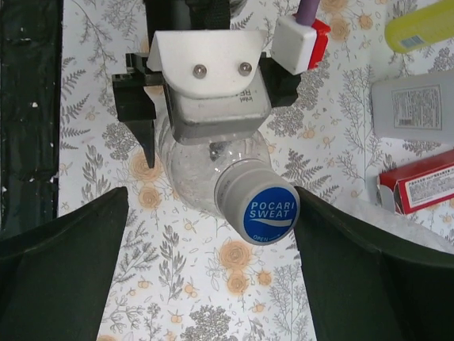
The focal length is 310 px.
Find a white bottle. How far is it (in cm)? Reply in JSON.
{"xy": [419, 107], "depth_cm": 33.9}
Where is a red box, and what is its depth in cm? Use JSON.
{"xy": [429, 181], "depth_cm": 40.4}
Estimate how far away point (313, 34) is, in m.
0.118
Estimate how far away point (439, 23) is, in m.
0.336
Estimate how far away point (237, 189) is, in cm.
12.5
